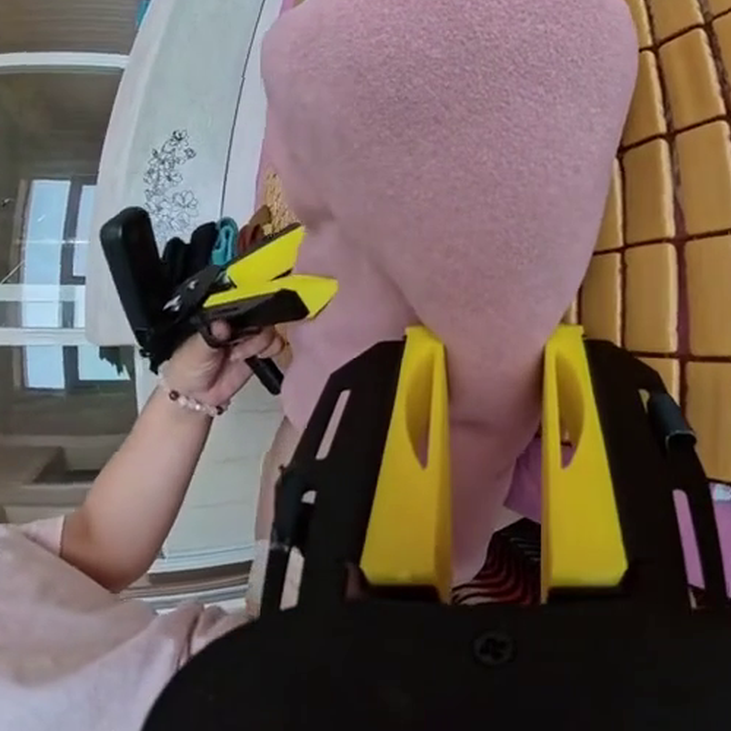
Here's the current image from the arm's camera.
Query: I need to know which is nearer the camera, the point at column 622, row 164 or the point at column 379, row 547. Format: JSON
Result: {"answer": "point at column 379, row 547"}
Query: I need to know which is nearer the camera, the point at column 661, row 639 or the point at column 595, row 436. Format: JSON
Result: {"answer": "point at column 661, row 639"}
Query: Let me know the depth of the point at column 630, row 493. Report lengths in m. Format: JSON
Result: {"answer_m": 0.062}
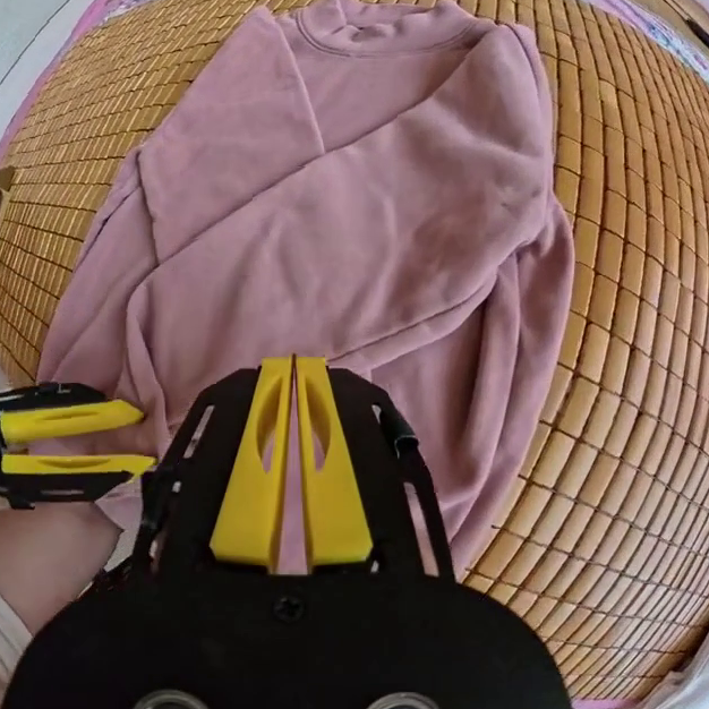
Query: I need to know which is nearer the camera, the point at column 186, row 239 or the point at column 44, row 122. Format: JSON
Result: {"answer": "point at column 186, row 239"}
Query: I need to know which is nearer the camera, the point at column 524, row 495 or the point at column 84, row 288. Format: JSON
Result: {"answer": "point at column 524, row 495"}
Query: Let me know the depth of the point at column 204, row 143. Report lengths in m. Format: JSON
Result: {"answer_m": 0.262}
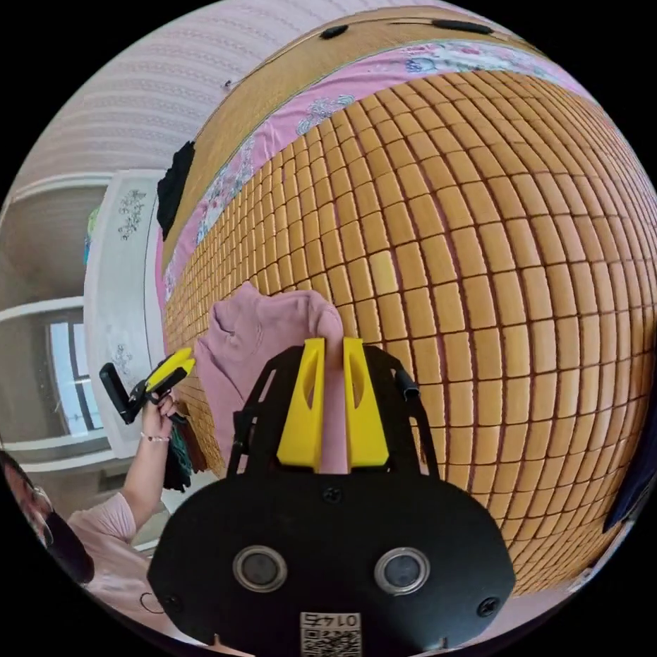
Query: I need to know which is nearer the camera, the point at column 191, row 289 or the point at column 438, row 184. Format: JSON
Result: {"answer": "point at column 438, row 184"}
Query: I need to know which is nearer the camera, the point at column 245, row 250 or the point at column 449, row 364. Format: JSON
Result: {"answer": "point at column 449, row 364"}
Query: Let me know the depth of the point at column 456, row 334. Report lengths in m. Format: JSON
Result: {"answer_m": 0.146}
